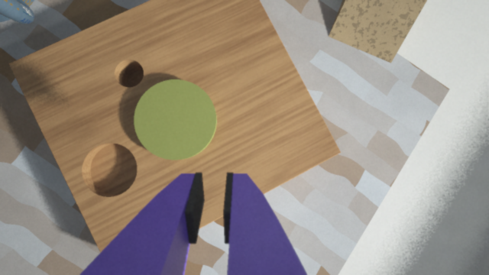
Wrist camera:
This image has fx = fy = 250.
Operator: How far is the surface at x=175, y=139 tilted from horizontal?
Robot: 0 deg
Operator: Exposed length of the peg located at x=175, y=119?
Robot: 0.6 centimetres
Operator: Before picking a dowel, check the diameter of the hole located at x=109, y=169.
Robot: 3.1 centimetres
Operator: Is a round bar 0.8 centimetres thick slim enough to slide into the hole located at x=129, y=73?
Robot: yes
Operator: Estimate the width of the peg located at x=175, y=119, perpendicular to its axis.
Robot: 4.6 centimetres
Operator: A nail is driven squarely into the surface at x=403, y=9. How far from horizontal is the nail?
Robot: 66 deg
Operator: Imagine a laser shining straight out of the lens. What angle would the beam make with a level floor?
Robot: 85 deg
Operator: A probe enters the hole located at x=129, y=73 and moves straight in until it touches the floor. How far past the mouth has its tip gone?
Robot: 2.0 centimetres
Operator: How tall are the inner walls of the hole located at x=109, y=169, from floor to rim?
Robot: 0.9 centimetres
